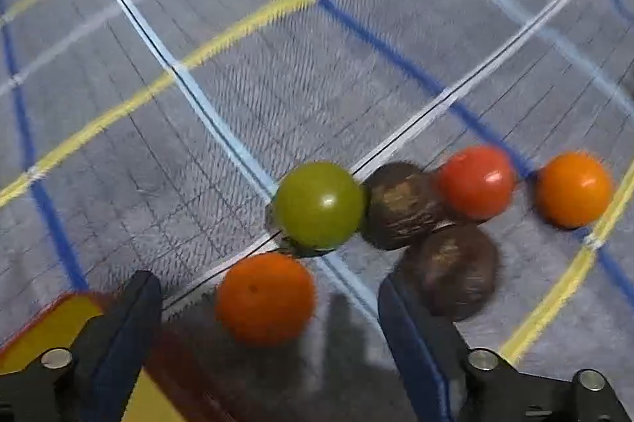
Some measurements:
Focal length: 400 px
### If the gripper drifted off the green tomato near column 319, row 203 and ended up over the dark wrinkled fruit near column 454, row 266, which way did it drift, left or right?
right

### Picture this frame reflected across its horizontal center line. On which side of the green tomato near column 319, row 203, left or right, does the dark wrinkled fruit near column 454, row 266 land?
right

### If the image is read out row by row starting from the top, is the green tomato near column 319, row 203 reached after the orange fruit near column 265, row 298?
no

